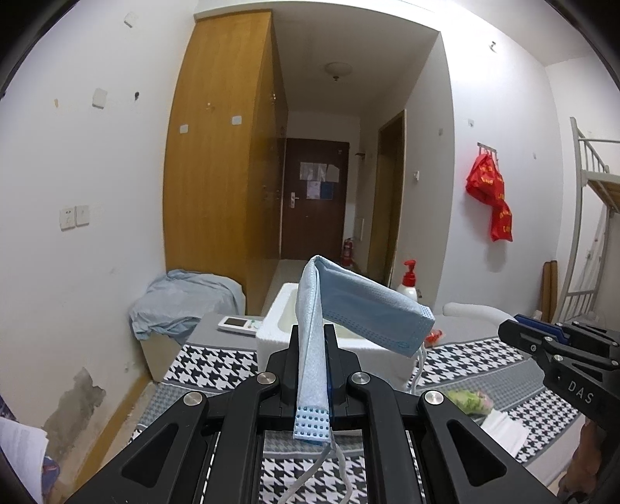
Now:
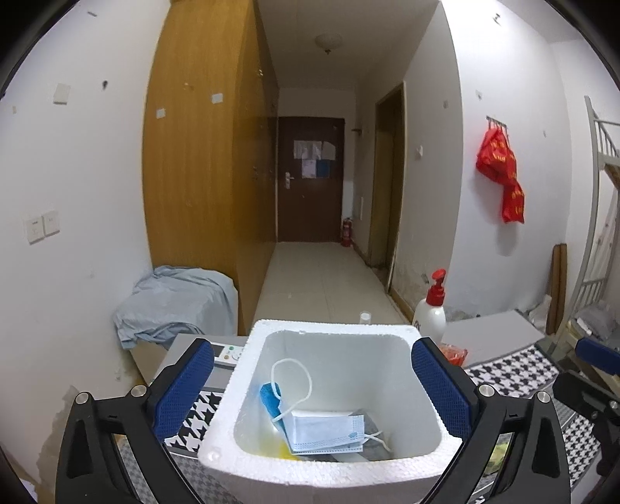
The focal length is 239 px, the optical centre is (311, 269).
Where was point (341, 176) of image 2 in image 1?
[344, 199]
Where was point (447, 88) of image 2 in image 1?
[442, 117]
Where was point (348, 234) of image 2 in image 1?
[348, 254]
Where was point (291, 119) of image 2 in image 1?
[299, 141]
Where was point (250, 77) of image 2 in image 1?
[265, 101]
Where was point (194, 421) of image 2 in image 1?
[223, 369]
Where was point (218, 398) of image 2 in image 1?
[242, 354]
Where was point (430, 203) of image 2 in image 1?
[424, 224]
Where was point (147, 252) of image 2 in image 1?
[162, 255]
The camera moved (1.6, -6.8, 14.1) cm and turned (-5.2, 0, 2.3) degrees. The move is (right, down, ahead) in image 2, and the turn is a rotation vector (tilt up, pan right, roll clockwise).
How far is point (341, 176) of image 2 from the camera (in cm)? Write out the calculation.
Same point in image 1: (344, 199)
Lens distortion: small
Without the rotation = (344, 199) rotated by (5.2, 0, -2.3) degrees = (342, 173)
Parallax in y = 173 - 176 = -3 px, too small to triangulate
Estimated depth ~ 357.7 cm
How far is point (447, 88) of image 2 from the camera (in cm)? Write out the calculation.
Same point in image 1: (442, 117)
Lens distortion: too large to triangulate
Estimated depth ~ 100.2 cm
